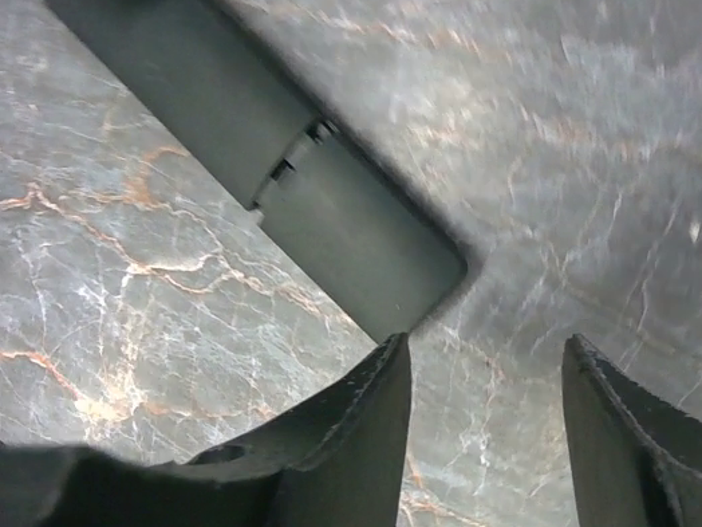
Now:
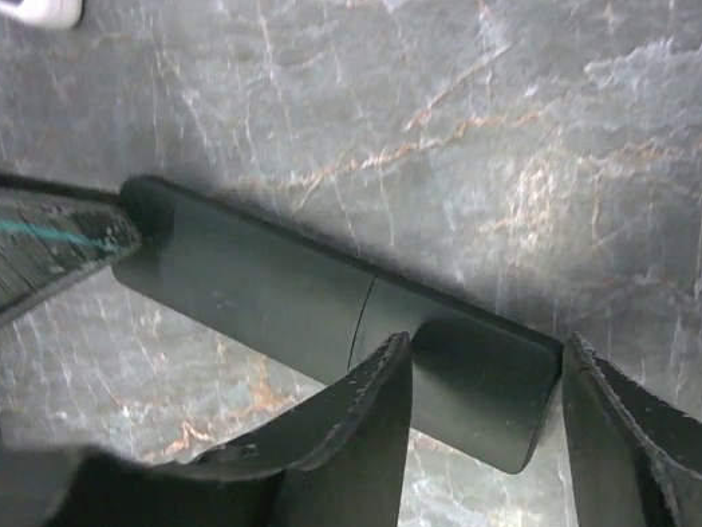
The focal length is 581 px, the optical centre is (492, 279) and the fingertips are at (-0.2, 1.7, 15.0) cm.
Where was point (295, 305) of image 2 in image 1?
[228, 109]
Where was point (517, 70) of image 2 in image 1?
[508, 11]
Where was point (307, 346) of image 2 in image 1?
[225, 150]
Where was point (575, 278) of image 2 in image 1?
[477, 207]
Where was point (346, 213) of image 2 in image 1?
[297, 59]
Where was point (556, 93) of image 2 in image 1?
[530, 47]
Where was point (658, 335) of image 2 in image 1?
[523, 281]
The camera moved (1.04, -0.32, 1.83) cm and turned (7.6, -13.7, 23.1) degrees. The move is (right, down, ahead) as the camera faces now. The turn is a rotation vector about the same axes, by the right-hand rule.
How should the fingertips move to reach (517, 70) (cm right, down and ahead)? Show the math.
Match in image 1: (508, 11)
Lens distortion: small
Corrected for the turn = (508, 11) rotated by (-7.6, 13.7, -23.1) degrees = (553, 82)
Shift in x = 553 - 517 = 36 px
Pixels from centre = 553 - 492 = 61 px
Depth = (focal length * move right - pixels from centre * move ahead) / shift = (581 * 1.04 - 61 * 1.83) / 36 = (604.24 - 111.63) / 36 = 492.61 / 36 = 13.7 cm
Right of the camera = (x - centre x) * depth / focal length = (517 - 492) * 13.7 / 581 = 0.6 cm
Down from the camera = (y - centre y) * depth / focal length = (70 - 279) * 13.7 / 581 = -4.9 cm
Offset = (right, down, depth) - fingertips = (0.6, -4.9, 13.7) - (-0.2, 1.7, 15.0) = (0.8, -6.6, -1.3) cm
Between the fingers? no
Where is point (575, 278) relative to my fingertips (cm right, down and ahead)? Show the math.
Match in image 1: (477, 207)
Lens distortion: small
Corrected for the turn = (477, 207) rotated by (-7.6, 13.7, -23.1) degrees = (602, 266)
Shift in x = 602 - 575 = 27 px
Pixels from centre = 602 - 492 = 110 px
Depth = (focal length * move right - pixels from centre * move ahead) / shift = (581 * 1.04 - 110 * 1.83) / 27 = (604.24 - 201.3) / 27 = 402.94 / 27 = 14.9 cm
Right of the camera = (x - centre x) * depth / focal length = (575 - 492) * 14.9 / 581 = 2.1 cm
Down from the camera = (y - centre y) * depth / focal length = (278 - 279) * 14.9 / 581 = 0.0 cm
Offset = (right, down, depth) - fingertips = (2.1, 0.0, 14.9) - (-0.2, 1.7, 15.0) = (2.3, -1.7, -0.1) cm
Between the fingers? maybe
